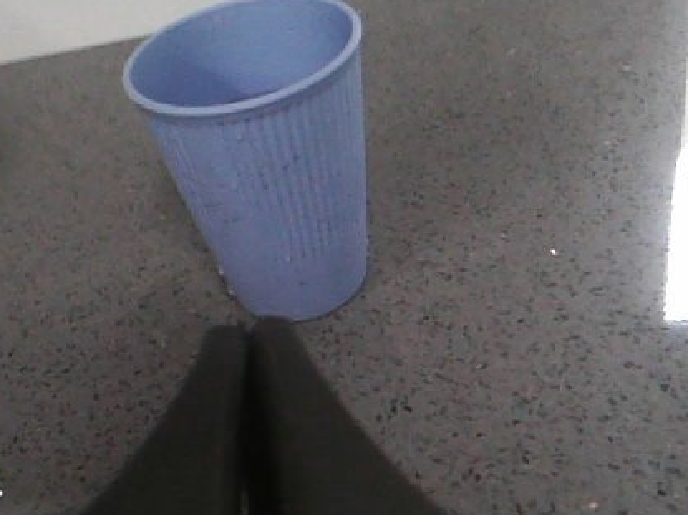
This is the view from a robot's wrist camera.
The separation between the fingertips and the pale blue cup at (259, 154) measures 13.8 cm.
